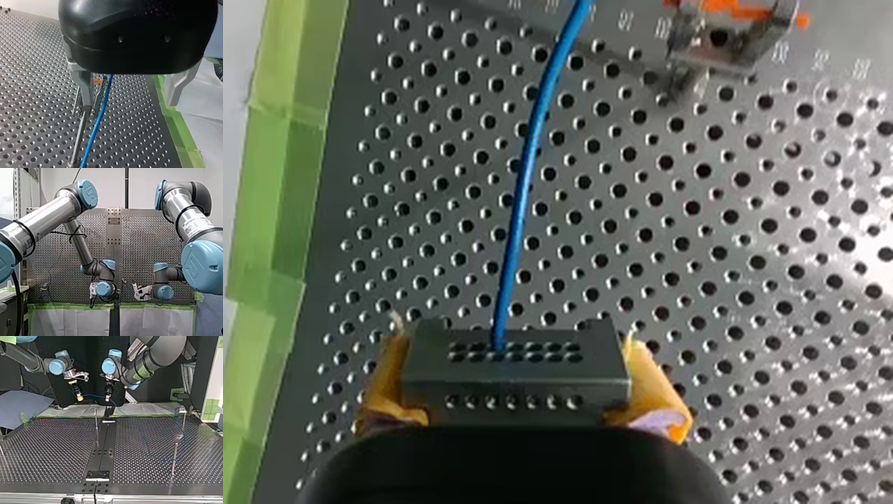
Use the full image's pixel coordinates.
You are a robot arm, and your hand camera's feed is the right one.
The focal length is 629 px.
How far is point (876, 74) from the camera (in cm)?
31.5
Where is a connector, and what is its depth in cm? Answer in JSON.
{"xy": [515, 364], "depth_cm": 11.3}
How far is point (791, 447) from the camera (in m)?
0.352
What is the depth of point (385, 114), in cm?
36.5
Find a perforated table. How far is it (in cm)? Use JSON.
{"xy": [793, 261], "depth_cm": 33.6}
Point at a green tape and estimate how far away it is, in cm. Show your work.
Position in the image: (285, 158)
Endpoints: (232, 245), (306, 257)
Apparent size = √((306 - 232)² + (257 - 245)²) = 75 px
Actual size ≈ 4.8 cm
Depth = focal length · actual size / apparent size = 629 · 4.8 / 75 = 40.3 cm
